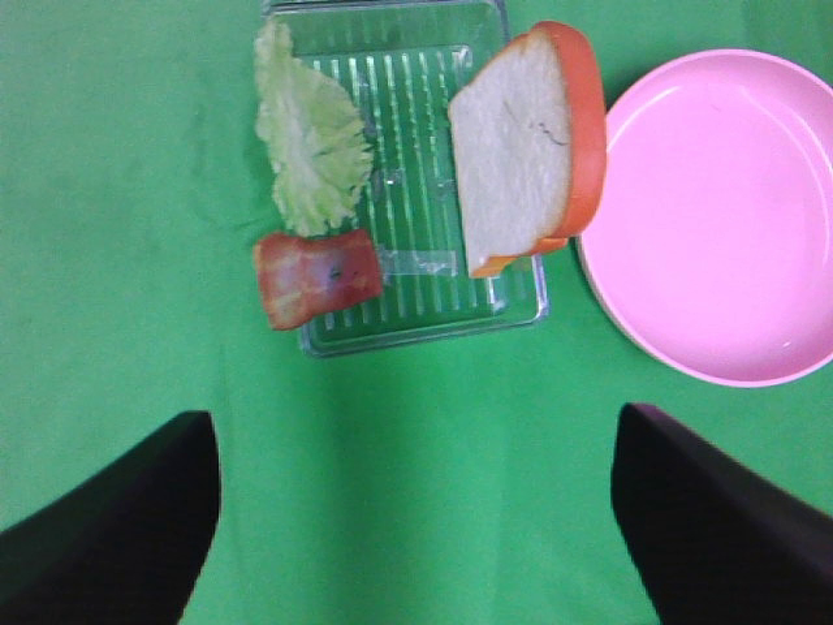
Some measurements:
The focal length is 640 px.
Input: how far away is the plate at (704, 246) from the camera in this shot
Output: 41.6 centimetres
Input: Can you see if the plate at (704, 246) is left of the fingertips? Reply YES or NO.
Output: NO
